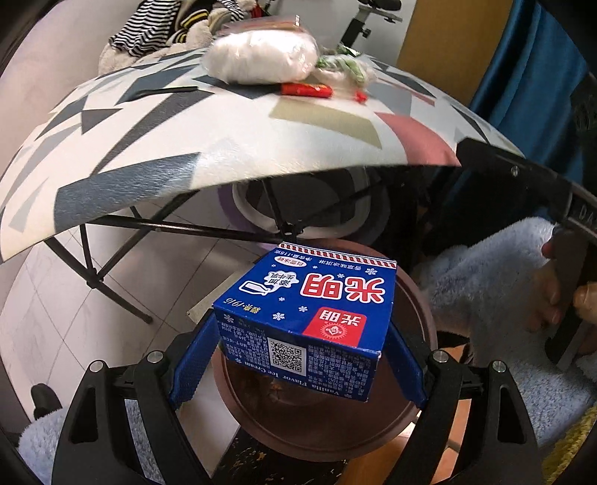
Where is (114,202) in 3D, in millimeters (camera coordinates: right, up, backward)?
(-107, 27, -102)

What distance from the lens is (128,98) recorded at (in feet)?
0.58

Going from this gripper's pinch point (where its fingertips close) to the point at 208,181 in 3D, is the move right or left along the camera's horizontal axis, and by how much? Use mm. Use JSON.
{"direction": "left", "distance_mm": 49}

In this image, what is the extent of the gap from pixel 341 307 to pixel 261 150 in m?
0.10

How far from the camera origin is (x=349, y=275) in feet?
0.41

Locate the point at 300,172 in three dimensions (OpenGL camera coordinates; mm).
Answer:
(2, 47, -136)

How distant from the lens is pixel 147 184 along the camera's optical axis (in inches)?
4.30

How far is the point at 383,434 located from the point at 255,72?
37.7cm

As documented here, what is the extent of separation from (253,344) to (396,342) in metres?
0.07

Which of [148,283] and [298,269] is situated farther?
[148,283]

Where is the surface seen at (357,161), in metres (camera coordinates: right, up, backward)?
(0.041, 0.059, -0.146)

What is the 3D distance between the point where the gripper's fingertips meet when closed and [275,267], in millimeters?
27

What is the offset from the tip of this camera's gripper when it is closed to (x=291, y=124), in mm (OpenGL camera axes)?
(-3, 124, -17)

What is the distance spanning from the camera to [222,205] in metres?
0.50

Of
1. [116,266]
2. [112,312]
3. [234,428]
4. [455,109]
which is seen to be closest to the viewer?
[455,109]

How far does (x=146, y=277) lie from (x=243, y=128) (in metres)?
0.61

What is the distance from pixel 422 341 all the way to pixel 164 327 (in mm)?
608

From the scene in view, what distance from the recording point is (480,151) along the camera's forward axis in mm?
88

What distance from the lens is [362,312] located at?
0.10 m

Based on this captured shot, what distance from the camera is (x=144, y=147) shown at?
0.395ft

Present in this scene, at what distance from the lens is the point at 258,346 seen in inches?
3.94

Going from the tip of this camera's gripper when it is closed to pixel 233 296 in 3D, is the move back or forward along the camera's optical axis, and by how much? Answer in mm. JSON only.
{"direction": "back", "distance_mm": 21}

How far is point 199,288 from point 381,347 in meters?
0.59

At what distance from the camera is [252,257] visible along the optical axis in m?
0.65

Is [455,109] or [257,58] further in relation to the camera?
[455,109]

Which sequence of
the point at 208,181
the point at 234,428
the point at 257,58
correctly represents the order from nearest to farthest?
the point at 208,181 < the point at 257,58 < the point at 234,428

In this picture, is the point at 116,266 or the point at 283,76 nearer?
the point at 283,76
